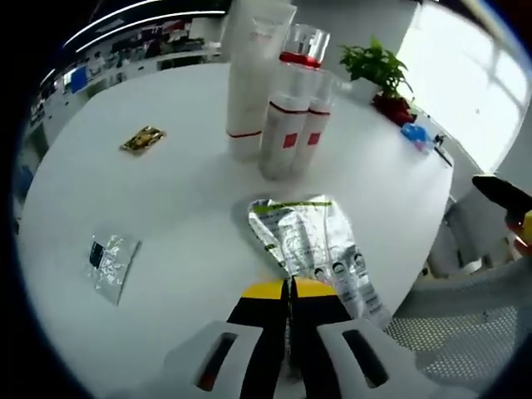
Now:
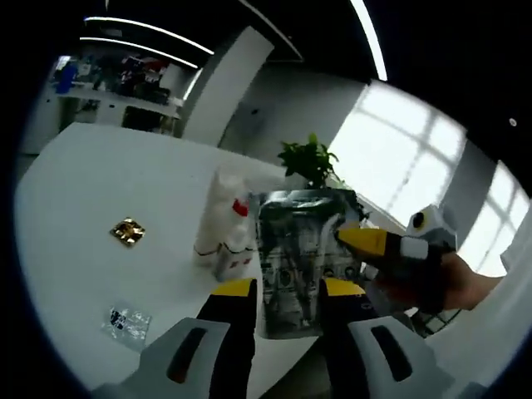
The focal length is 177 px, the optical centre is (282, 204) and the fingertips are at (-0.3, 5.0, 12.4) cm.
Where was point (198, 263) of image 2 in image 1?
[237, 157]
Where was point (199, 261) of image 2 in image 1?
[238, 153]
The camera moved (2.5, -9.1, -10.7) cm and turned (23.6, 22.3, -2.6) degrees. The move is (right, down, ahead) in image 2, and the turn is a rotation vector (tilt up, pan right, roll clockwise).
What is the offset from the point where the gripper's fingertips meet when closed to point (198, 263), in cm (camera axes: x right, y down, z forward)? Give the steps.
In image 1: (237, 157)
Lens distortion: too large to triangulate
Depth by eye ~ 28.0 cm
Right of the camera ~ -15.3 cm
Down from the camera ~ 10.7 cm
Offset = (right, down, depth) - fingertips = (-15.3, 10.7, 28.0) - (-0.3, 5.0, 12.4) = (-15.0, 5.7, 15.6) cm
Between the fingers? no
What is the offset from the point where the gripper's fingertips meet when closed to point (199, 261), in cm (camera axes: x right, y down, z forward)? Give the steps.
In image 1: (238, 153)
Lens distortion: too large to triangulate
Depth by eye ~ 27.8 cm
Right of the camera ~ -15.0 cm
Down from the camera ~ 10.1 cm
Offset = (right, down, depth) - fingertips = (-15.0, 10.1, 27.8) - (-0.3, 5.0, 12.4) = (-14.7, 5.1, 15.4) cm
Between the fingers? no
